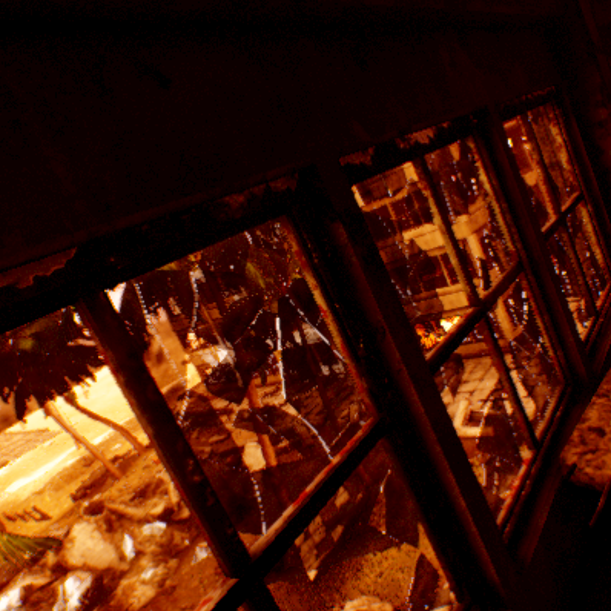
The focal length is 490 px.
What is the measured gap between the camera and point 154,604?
14.4 m

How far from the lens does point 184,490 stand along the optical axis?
101 cm

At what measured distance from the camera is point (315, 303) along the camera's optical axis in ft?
48.1

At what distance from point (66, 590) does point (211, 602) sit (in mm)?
20117

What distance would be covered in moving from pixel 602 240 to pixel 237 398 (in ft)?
107

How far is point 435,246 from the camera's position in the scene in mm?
21842

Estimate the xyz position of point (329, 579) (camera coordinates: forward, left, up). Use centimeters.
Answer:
(1327, -68, -746)

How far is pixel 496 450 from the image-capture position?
1470 centimetres

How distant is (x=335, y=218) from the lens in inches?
54.6

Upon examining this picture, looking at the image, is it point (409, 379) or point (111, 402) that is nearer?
point (409, 379)

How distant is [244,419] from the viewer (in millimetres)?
29677

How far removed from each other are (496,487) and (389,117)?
13.3m

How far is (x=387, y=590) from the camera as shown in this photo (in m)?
11.3

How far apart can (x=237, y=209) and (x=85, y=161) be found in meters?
0.38

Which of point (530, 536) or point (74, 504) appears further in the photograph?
point (74, 504)

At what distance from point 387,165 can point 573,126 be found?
238cm

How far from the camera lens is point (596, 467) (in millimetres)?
1954

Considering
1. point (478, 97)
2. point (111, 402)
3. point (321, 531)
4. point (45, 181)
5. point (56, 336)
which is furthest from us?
point (111, 402)

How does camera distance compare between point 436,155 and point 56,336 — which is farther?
point 56,336

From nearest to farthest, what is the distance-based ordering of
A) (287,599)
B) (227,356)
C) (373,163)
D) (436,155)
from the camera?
(373,163)
(287,599)
(436,155)
(227,356)

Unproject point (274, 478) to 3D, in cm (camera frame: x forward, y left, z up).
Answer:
(1668, 103, -587)

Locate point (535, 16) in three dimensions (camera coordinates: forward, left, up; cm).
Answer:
(280, -133, 167)

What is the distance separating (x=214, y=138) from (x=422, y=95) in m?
1.09
